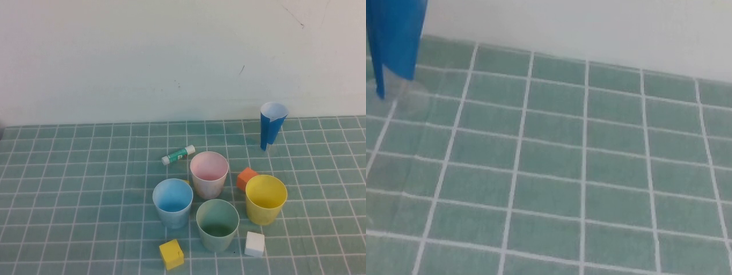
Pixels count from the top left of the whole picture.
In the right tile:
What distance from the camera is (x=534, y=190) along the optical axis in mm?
493

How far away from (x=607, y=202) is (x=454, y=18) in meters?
0.250

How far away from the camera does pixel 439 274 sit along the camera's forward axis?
41.5 centimetres

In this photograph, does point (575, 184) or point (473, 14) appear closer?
point (575, 184)

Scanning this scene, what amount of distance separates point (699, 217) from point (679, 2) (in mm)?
217

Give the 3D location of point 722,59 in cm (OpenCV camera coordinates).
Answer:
(16.1, -7.2, 65.7)

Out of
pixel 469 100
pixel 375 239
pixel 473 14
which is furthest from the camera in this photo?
pixel 473 14

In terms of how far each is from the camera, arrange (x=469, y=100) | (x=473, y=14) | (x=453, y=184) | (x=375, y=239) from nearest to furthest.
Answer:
(x=375, y=239), (x=453, y=184), (x=469, y=100), (x=473, y=14)

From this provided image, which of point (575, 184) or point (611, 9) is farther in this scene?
point (611, 9)

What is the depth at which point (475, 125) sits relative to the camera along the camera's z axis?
0.545 m

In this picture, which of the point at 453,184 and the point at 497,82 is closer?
the point at 453,184

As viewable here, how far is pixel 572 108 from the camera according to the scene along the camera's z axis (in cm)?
58.7

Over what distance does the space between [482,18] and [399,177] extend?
0.215 m

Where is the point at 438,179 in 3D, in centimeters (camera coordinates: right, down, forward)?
(-7.7, 2.9, 48.6)

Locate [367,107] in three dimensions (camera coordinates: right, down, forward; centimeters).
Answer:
(-13.9, -2.3, 54.2)

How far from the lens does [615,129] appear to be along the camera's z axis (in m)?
0.573

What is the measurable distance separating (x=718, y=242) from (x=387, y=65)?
10.84 inches

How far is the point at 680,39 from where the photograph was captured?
2.120 ft

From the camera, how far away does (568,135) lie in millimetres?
555

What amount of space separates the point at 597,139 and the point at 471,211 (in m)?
0.137

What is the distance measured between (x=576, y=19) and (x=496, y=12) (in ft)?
0.236

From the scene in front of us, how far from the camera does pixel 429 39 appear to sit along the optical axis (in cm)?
64.1

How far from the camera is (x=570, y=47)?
65.6 cm
